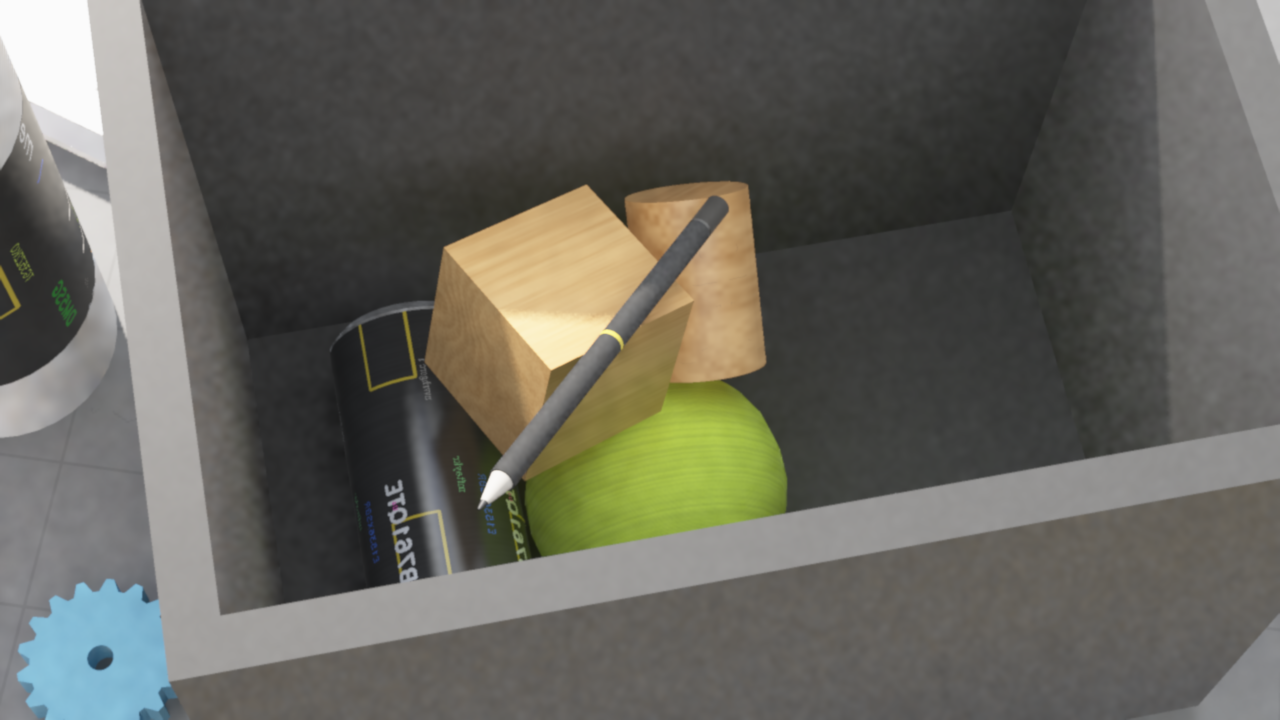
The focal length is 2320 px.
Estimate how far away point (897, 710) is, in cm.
68.3
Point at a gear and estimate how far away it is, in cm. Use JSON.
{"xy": [91, 641], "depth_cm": 74.4}
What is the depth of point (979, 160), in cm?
78.6
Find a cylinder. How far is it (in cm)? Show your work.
Pixel: (708, 278)
Edges: (685, 184), (707, 380)
Span in the image = √((707 − 685)² + (380 − 184)²) = 197 px
True span ≈ 6.1 cm
Distance = focal length × true span ÷ span in the image = 2320 × 6.1 ÷ 197 = 71.8 cm
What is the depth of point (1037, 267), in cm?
80.6
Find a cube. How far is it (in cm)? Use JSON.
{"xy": [547, 320], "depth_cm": 65.0}
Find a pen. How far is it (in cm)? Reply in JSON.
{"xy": [603, 351], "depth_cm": 63.3}
